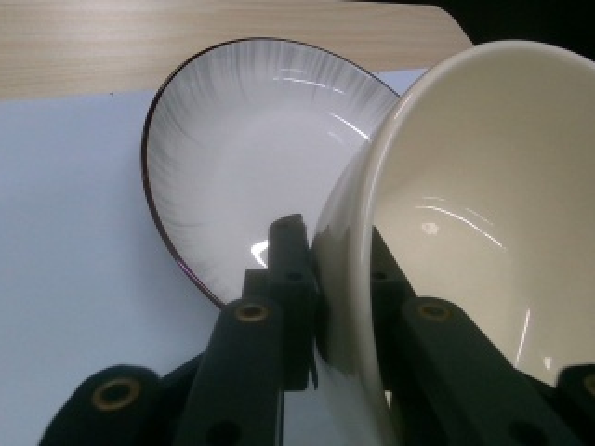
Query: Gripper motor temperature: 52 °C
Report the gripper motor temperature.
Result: The gripper motor temperature is 52 °C.
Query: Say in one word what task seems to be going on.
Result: Grasping
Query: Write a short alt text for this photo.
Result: A dark robotic gripper holds a cream bowl by its rim beside a white dish with a dark edge.
Query: What's the distance to the cream bowl located at (517,214) from the camera position? Report lengths in mm. Return JSON.
Result: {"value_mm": 134}
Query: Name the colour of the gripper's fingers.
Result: Black or dark grey
Query: closer to camera: the point at (95,86) or the point at (525,272)? Return JSON.
Result: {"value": "point at (525,272)"}
